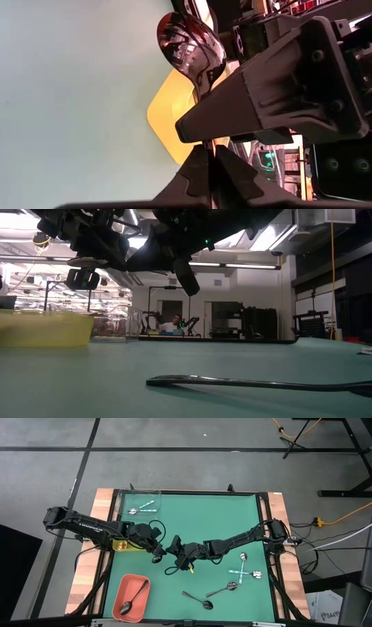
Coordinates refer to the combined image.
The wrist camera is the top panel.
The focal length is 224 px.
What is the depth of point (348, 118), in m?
0.10
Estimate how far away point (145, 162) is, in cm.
27.2
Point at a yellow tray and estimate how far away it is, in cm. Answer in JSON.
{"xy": [170, 115], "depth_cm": 26.1}
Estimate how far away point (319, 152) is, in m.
0.15
